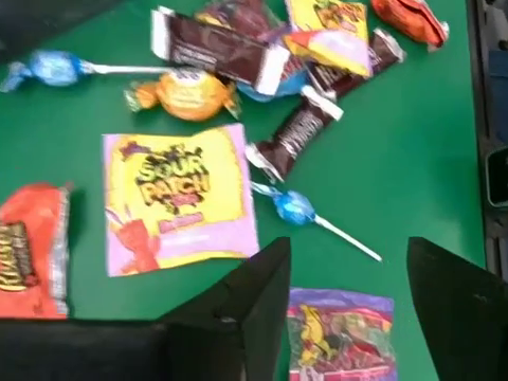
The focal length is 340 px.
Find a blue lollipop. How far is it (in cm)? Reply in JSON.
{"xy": [296, 212], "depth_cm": 20.2}
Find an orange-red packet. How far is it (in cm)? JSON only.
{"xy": [21, 282], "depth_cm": 15.7}
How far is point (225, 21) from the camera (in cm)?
21.4
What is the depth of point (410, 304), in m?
0.227
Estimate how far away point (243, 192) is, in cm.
20.5
